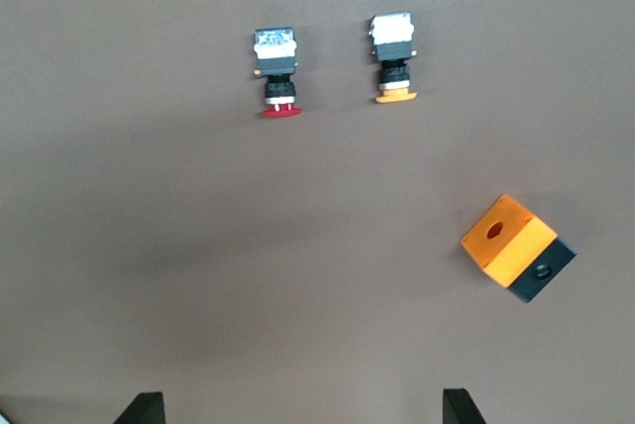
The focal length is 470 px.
Input: Shifting the red-capped button @ (274, 73) which way, left or right in the camera view, would widen the horizontal gap between it and the yellow-capped button @ (393, 55)?
Output: left
Input: If a vertical line swept across the image from right to left, which would it hit last: the yellow-capped button @ (393, 55) or the red-capped button @ (274, 73)?
Output: the red-capped button
